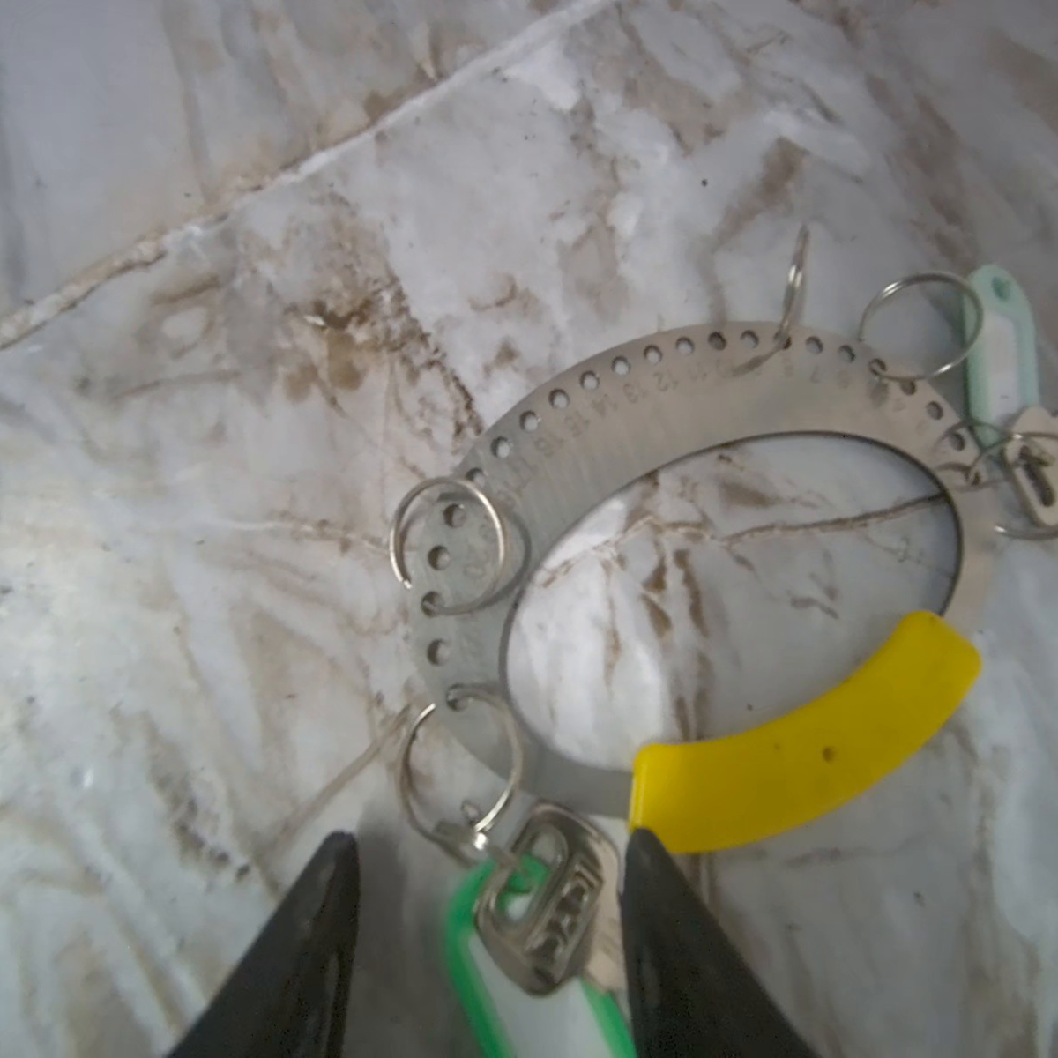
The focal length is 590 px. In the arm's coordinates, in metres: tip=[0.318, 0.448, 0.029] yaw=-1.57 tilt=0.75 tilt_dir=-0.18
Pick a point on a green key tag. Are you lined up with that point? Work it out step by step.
Green key tag: pixel (470, 954)
Going straight down, the gripper lands at: (474, 847)
Error right in the picture ~ -0.001 m
Error up in the picture ~ -0.015 m
Picture right, in the arm's axes = (cos(yaw), sin(yaw)) = (cos(-1.57), sin(-1.57)) = (0.001, -1.000)
Picture up, in the arm's axes = (-sin(yaw), cos(yaw)) = (1.000, 0.001)
Move = error right * picture right + error up * picture up = -0.001 * (0.001, -1.000) + (-0.015) * (1.000, 0.001) = (-0.015, 0.001) m
Goal = tip + move = (0.318, 0.448) + (-0.015, 0.001) = (0.303, 0.449) m
Length of the move = sqrt((-0.015)**2 + 0.001**2) = 0.015 m
Lined up (within 0.02 m)? 0.015 < 0.02, so yes
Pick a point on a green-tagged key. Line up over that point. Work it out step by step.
Green-tagged key: pixel (540, 910)
Going straight down, the gripper lands at: (474, 847)
Error right in the picture ~ 0.012 m
Error up in the picture ~ -0.010 m
Picture right, in the arm's axes = (cos(yaw), sin(yaw)) = (cos(-1.57), sin(-1.57)) = (0.001, -1.000)
Picture up, in the arm's axes = (-sin(yaw), cos(yaw)) = (1.000, 0.001)
Move = error right * picture right + error up * picture up = 0.012 * (0.001, -1.000) + (-0.010) * (1.000, 0.001) = (-0.010, -0.012) m
Goal = tip + move = (0.318, 0.448) + (-0.010, -0.012) = (0.308, 0.436) m
Length of the move = sqrt((-0.010)**2 + (-0.012)**2) = 0.016 m
Lined up already (within 0.02 m)? 0.016 < 0.02, so yes
